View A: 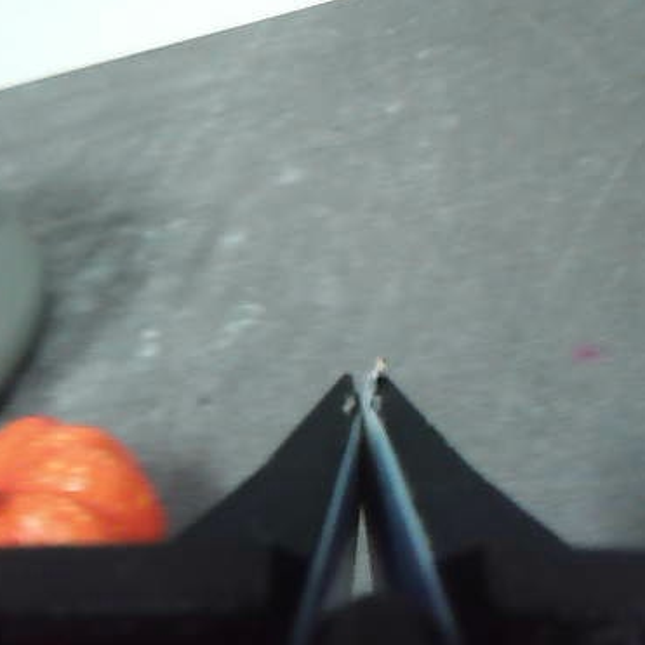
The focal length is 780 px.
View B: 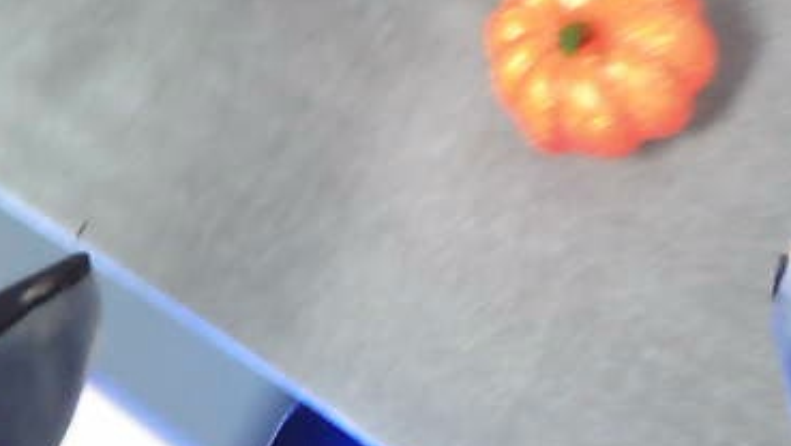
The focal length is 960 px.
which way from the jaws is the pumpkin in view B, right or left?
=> Right.
